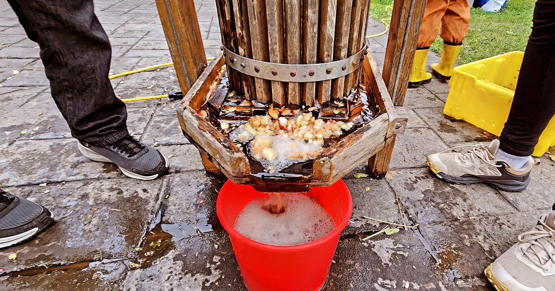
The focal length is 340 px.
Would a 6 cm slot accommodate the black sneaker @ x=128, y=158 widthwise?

no

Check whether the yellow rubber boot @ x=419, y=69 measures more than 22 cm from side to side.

no

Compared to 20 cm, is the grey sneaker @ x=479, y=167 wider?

no

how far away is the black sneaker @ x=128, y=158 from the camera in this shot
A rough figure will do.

It's about 99 cm away.

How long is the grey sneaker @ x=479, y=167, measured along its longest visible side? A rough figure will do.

Roughly 29 cm at its longest.

